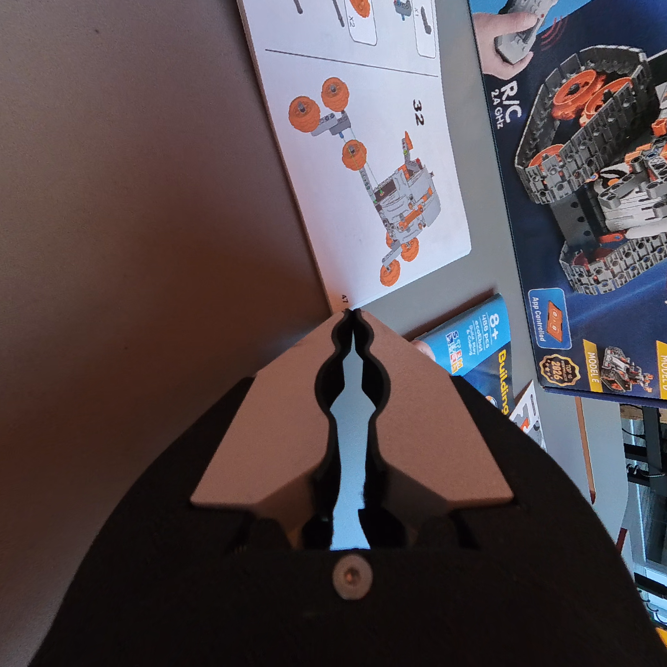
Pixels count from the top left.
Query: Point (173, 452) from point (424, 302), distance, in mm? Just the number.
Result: 151
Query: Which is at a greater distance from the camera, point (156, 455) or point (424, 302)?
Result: point (424, 302)
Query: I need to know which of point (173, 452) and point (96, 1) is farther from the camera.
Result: point (96, 1)
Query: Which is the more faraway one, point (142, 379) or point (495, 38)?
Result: point (495, 38)
